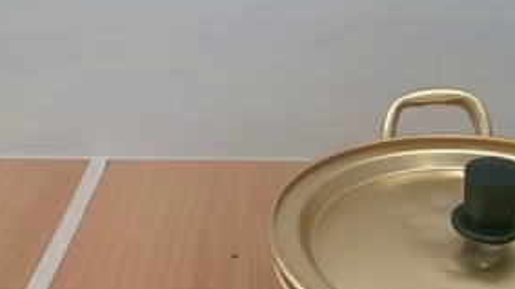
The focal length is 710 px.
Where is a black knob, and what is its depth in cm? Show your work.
Pixel: (486, 219)
Opposite edges: (489, 157), (489, 244)
Size in pixels = 244 - 157 = 87 px
Physical size: about 3.3 cm
Distance = focal length * physical size / size in pixels = 710 * 3.3 / 87 = 26.9 cm
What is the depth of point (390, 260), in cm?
26.5
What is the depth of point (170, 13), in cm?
45.2
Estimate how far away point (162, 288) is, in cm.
37.7
